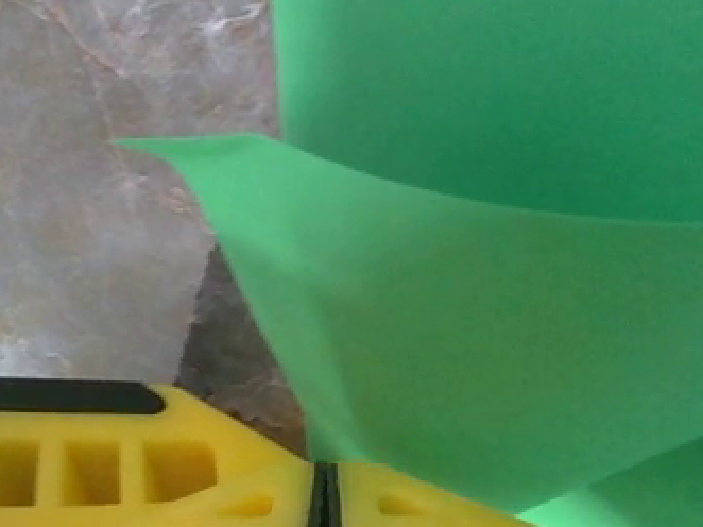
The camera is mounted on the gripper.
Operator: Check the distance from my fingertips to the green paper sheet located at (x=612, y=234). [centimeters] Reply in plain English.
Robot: Distance from the fingertips to the green paper sheet located at (x=612, y=234): 4.3 cm.
